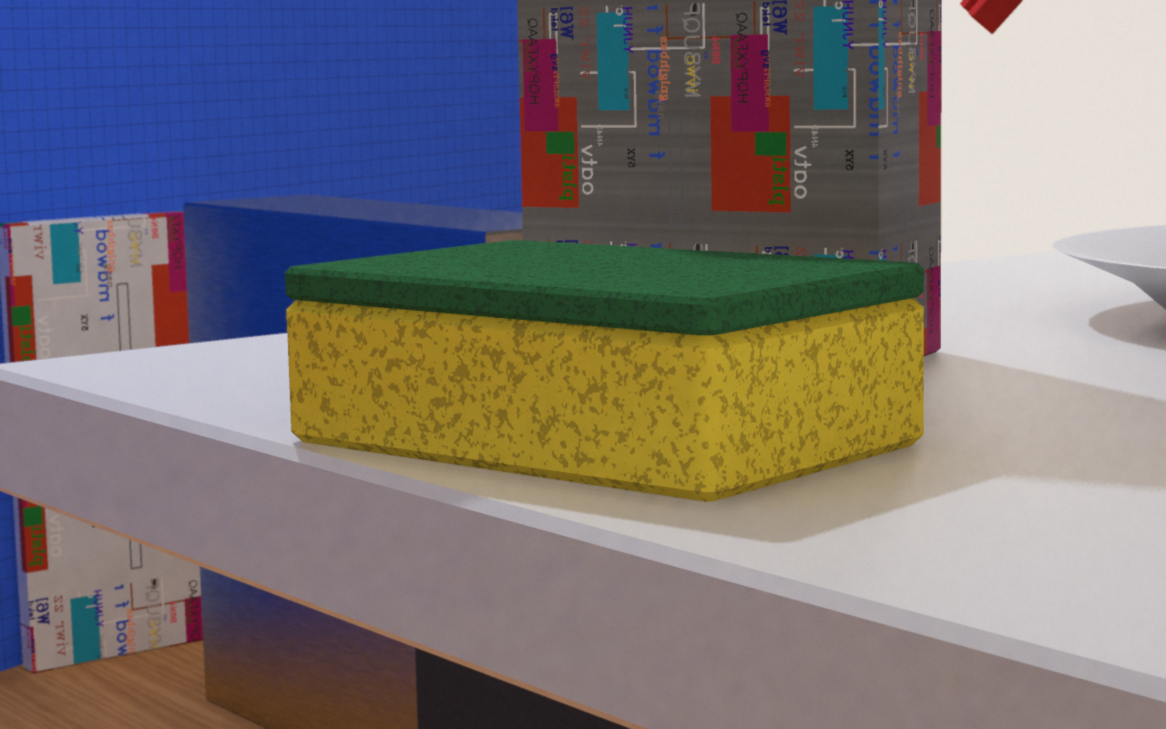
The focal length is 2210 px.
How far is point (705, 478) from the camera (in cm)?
35.3
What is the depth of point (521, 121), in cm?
52.1
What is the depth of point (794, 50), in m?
0.48
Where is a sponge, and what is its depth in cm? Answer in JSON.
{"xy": [610, 362], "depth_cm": 36.2}
